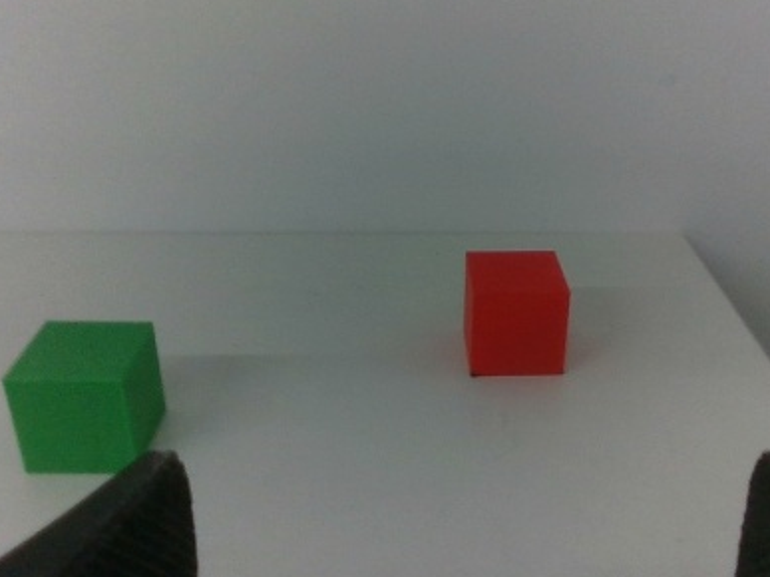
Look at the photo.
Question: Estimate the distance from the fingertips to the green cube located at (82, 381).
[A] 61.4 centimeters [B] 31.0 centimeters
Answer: [B] 31.0 centimeters

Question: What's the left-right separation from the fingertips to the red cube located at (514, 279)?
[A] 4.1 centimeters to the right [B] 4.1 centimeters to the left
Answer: [A] 4.1 centimeters to the right

